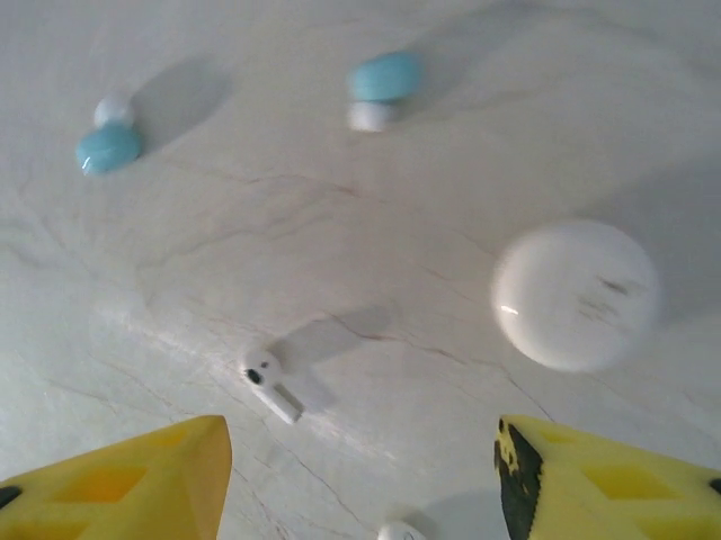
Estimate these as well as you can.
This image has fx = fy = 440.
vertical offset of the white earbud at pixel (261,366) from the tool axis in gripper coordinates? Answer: 2.9 centimeters down
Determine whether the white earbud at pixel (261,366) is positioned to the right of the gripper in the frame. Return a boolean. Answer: false
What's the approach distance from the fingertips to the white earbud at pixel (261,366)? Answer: 6.0 centimeters
